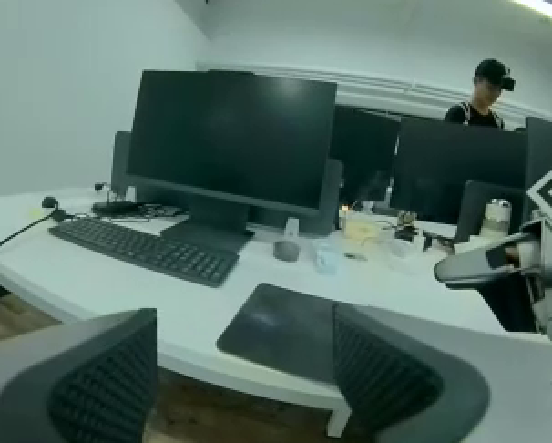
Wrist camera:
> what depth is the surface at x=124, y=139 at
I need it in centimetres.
85cm or so.
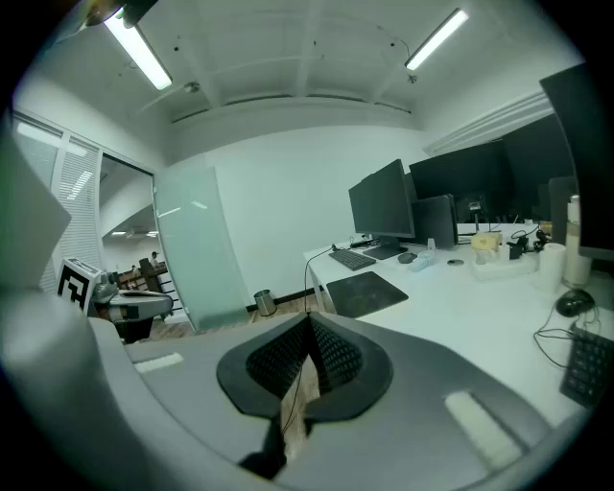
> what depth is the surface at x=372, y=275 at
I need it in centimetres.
54cm or so.
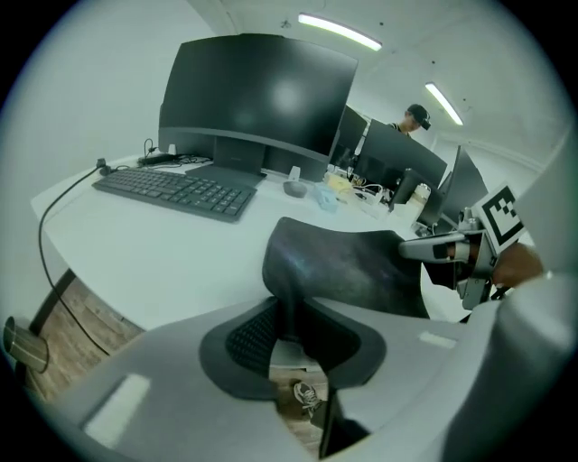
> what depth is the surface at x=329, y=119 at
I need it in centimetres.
28cm or so.
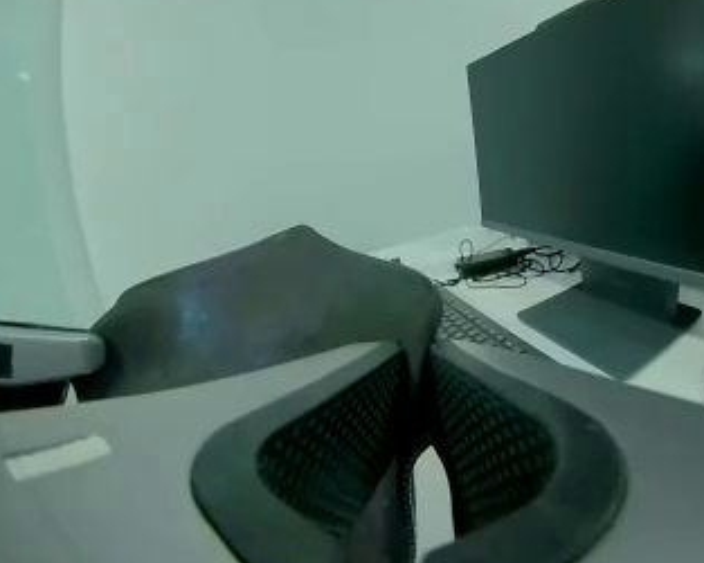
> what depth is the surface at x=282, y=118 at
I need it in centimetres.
143cm or so.
